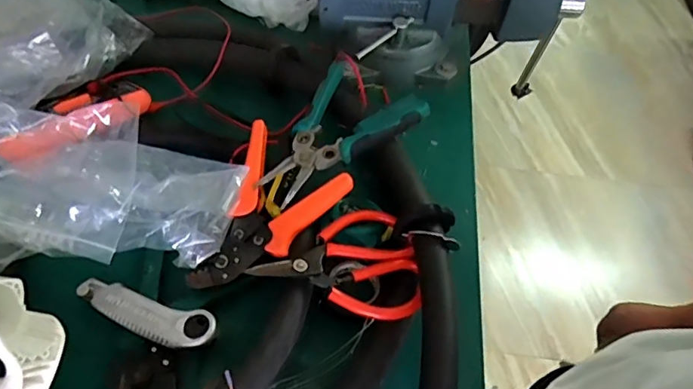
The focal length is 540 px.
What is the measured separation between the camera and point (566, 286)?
5.015 feet

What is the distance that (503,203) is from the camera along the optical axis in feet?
5.46

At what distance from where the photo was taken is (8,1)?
0.69 meters

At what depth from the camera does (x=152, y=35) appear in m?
0.70

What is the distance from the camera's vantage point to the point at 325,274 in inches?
19.82

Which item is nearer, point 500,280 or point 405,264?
point 405,264

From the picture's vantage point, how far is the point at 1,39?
660 mm

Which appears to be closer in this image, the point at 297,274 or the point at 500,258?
the point at 297,274

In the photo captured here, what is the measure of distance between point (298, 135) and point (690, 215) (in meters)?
1.52

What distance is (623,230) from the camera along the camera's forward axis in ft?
5.36

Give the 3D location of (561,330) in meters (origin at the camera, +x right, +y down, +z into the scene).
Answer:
(0.566, 0.360, 1.428)

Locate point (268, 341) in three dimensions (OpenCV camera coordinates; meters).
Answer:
(-0.071, 0.135, 0.486)

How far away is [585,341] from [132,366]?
4.088 feet

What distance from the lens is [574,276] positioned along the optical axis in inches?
60.37

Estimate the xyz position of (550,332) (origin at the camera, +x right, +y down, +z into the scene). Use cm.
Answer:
(53.6, 36.4, 142.3)

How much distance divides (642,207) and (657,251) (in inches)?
5.97

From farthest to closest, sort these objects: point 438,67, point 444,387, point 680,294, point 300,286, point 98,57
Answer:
point 680,294 > point 438,67 > point 98,57 > point 300,286 > point 444,387

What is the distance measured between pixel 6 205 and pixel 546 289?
138.8cm

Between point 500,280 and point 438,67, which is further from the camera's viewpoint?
point 500,280

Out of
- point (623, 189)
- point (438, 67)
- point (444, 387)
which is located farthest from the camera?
point (623, 189)

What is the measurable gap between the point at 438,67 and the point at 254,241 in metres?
0.36

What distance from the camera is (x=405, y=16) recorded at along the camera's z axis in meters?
0.69

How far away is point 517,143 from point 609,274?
1.626 feet
